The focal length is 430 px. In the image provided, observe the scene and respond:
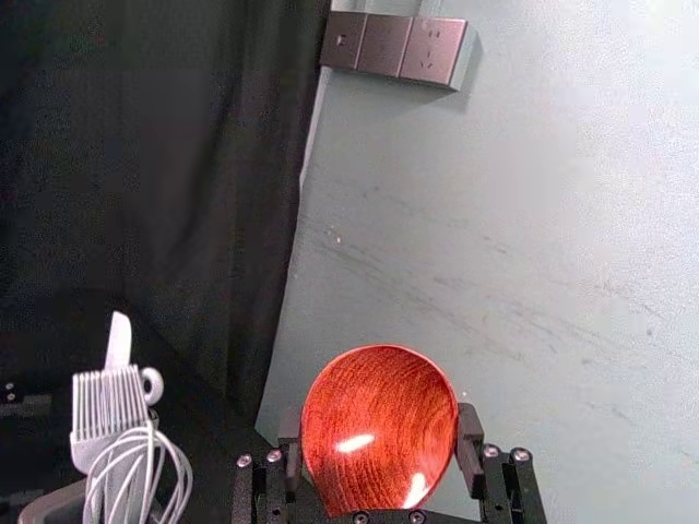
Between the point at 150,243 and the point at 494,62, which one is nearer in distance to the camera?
the point at 494,62

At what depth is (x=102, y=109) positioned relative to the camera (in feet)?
2.133

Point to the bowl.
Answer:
[379,427]

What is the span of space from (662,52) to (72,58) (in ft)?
2.480

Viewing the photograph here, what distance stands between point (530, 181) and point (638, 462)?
1.257 feet

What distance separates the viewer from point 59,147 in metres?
0.640

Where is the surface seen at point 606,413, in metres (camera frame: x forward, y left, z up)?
(0.552, -0.334, -0.195)

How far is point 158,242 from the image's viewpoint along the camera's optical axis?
79.2 centimetres

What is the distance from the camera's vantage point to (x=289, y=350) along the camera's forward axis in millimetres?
927

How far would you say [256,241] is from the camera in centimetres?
85.3

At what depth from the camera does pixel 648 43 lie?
0.487 m

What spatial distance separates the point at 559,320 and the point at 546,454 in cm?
19.6

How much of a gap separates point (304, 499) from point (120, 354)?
0.326m

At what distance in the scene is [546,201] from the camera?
57.4cm

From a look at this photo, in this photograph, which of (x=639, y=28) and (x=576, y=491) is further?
(x=576, y=491)

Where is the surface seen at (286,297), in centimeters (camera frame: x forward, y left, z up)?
(91.8, 13.2, -7.3)

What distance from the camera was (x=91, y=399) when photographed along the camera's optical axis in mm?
204
